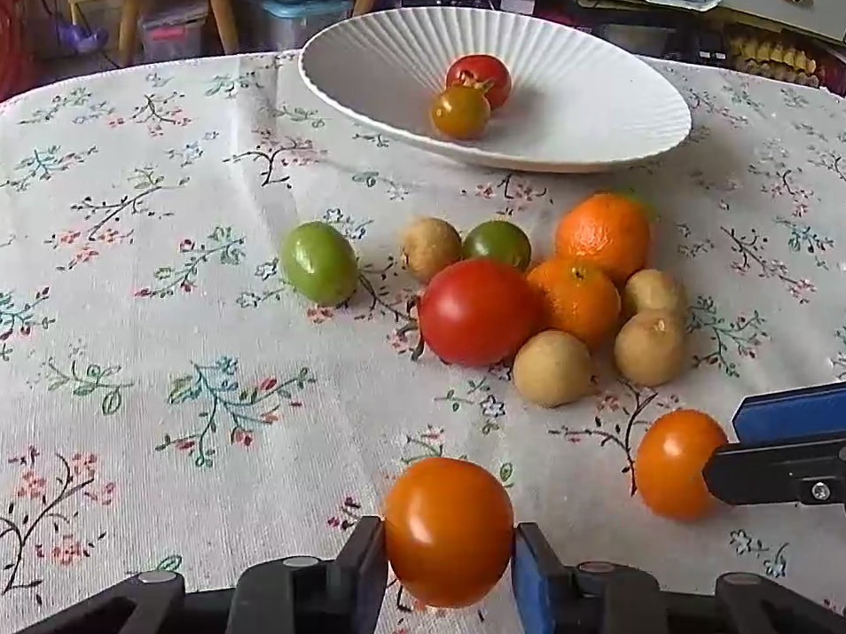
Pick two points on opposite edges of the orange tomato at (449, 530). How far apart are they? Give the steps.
Actual span ≈ 3.4 cm
Opposite edges: (449, 457), (449, 608)
Span in pixels = 608 - 457 = 151 px
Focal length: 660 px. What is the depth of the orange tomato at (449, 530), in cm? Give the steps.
Depth = focal length × actual span / span in pixels = 660 × 3.4 / 151 = 14.9 cm
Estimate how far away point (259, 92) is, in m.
0.351
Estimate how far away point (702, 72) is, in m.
0.484
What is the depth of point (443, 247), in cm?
24.9
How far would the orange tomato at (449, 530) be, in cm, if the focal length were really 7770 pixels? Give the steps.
Depth = focal length × actual span / span in pixels = 7770 × 3.4 / 151 = 175.0 cm
